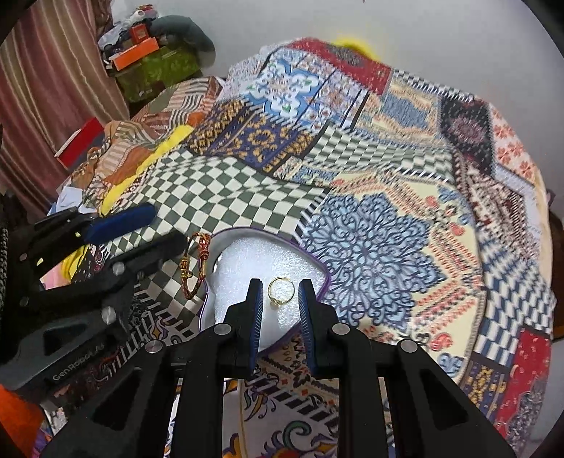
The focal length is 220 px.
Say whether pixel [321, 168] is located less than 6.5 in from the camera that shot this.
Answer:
No
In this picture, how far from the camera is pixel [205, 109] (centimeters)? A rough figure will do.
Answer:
I'd estimate 70 cm.
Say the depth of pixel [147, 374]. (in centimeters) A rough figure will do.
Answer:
It's 5 cm away.
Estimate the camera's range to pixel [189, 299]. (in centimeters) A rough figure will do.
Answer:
18 cm from the camera.
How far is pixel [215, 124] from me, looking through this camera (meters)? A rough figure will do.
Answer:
Roughly 0.31 m.
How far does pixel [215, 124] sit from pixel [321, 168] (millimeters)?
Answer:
That's roughly 176 mm.
